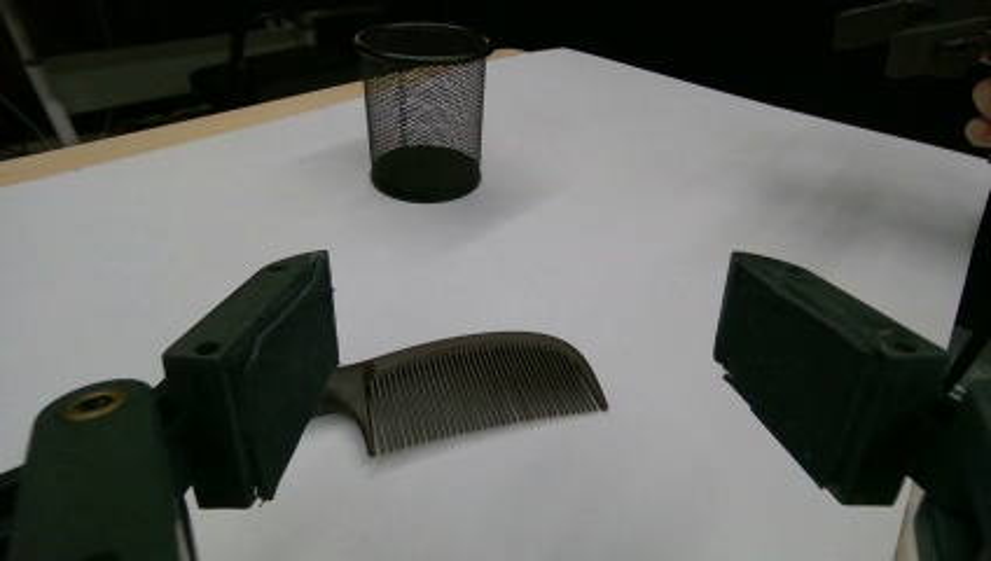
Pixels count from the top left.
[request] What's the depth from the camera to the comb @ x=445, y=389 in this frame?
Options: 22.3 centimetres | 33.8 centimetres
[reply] 22.3 centimetres
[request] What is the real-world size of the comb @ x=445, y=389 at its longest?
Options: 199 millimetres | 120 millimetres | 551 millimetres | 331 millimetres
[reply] 120 millimetres
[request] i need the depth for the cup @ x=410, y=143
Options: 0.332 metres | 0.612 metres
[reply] 0.332 metres
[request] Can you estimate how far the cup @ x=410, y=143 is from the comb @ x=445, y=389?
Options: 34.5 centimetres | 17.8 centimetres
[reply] 17.8 centimetres
